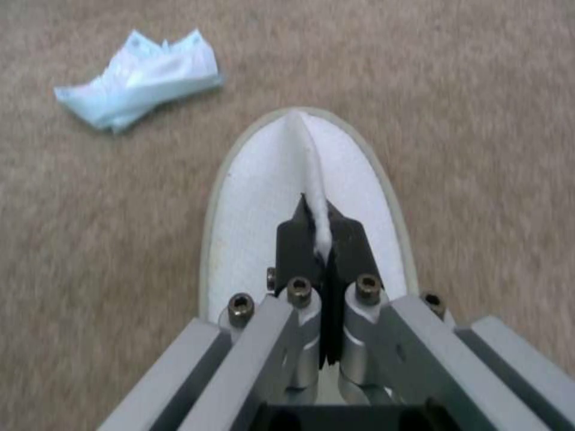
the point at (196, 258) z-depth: 18.3 centimeters
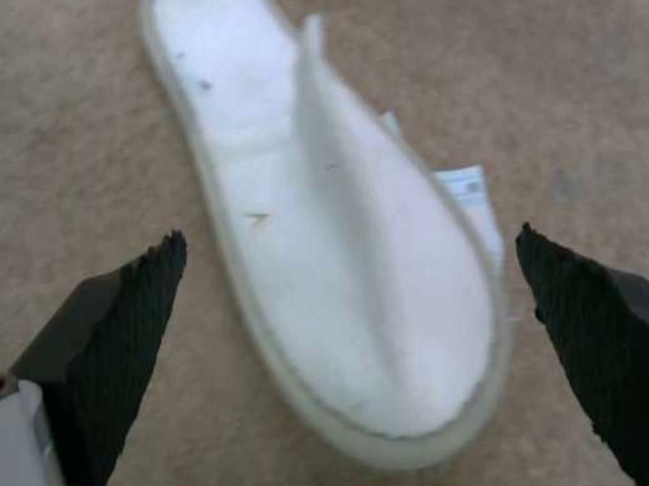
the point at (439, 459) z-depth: 18.6 centimeters
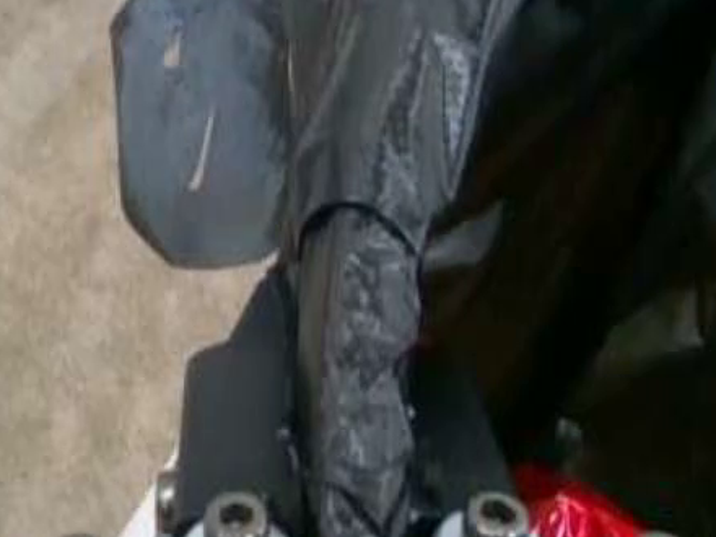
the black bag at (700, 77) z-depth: 18.7 centimeters
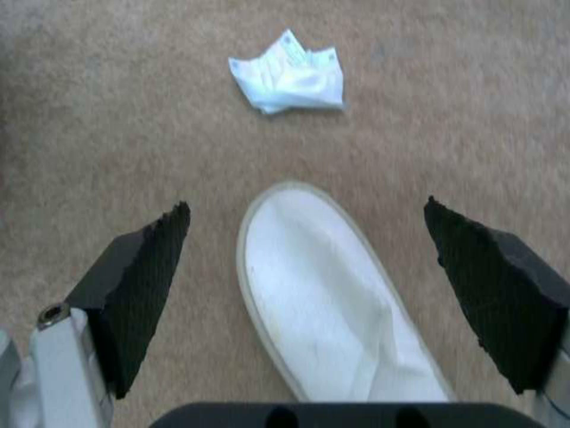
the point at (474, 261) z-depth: 9.6 centimeters
